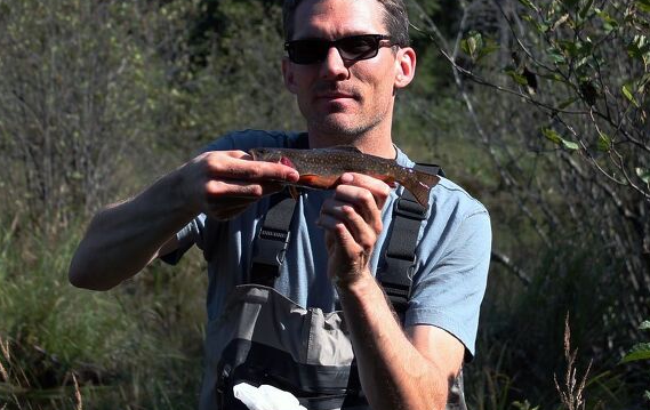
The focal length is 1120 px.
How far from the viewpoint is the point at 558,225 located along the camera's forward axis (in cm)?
656

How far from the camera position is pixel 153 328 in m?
7.11

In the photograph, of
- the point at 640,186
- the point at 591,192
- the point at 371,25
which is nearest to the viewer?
the point at 371,25

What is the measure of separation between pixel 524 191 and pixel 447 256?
4170 mm

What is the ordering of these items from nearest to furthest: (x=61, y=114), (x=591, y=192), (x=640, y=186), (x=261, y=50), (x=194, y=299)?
1. (x=640, y=186)
2. (x=591, y=192)
3. (x=194, y=299)
4. (x=61, y=114)
5. (x=261, y=50)

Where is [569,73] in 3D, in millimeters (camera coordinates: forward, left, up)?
(3602, -793, 426)

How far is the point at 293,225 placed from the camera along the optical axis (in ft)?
9.25

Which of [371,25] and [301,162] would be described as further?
[371,25]

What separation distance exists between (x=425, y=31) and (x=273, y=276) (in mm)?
1418

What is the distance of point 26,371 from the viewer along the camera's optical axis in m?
6.83

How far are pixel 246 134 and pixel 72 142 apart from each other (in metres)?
6.21

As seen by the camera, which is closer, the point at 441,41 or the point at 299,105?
the point at 299,105

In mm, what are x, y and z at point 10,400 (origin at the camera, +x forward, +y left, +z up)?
(5996, 1674, -1041)

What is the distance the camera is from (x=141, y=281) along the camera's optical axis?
780 cm

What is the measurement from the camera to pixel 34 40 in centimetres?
878

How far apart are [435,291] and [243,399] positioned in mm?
521

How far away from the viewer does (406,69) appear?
10.2 ft

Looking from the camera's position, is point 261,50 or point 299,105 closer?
point 299,105

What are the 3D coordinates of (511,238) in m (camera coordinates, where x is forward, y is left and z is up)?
(8.13, -1.36, -0.24)

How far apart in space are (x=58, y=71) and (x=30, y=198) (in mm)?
1024

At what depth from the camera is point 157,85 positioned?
10.4m

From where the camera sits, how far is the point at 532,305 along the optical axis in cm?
579

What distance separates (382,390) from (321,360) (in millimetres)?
241
